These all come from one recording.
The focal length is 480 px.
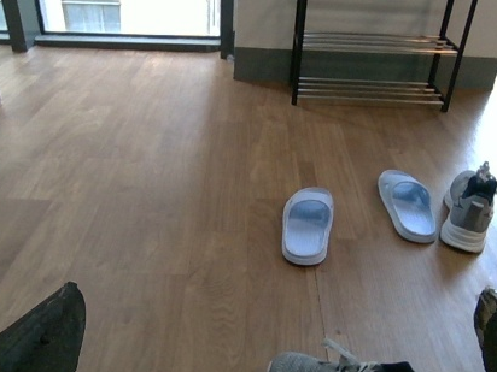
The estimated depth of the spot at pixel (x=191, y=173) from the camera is 114 cm.
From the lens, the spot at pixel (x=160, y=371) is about 66 cm away.
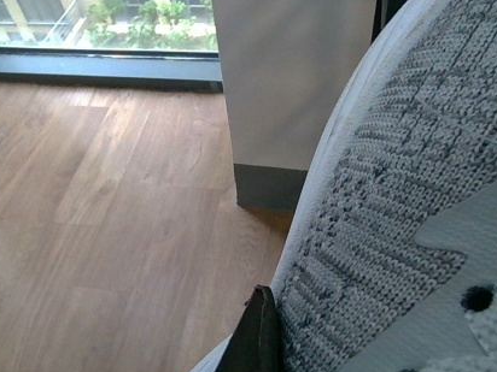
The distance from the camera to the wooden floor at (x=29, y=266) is 83 cm.
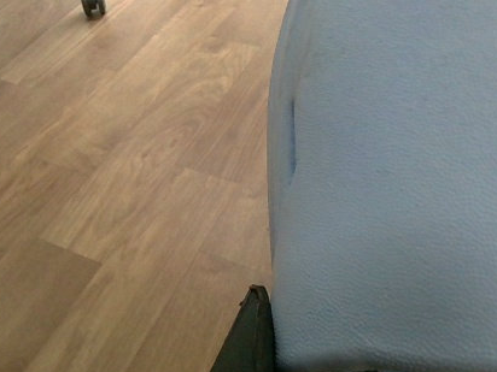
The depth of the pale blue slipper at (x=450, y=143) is 7 cm.
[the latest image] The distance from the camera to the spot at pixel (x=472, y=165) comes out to 7 cm.
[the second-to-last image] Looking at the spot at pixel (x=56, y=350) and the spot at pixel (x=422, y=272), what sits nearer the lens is the spot at pixel (x=422, y=272).
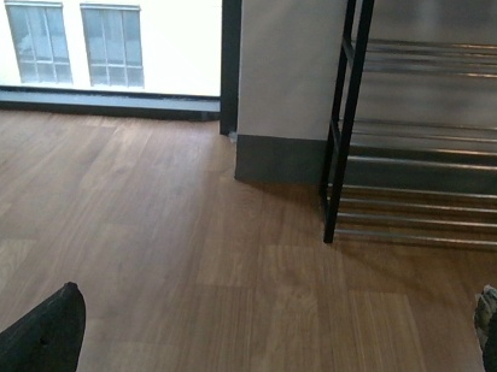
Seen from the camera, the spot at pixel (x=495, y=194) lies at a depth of 118 cm.
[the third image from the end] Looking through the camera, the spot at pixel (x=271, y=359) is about 8 cm away.
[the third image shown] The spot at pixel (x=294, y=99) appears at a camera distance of 9 cm.
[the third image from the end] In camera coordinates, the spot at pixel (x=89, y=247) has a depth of 85 cm.
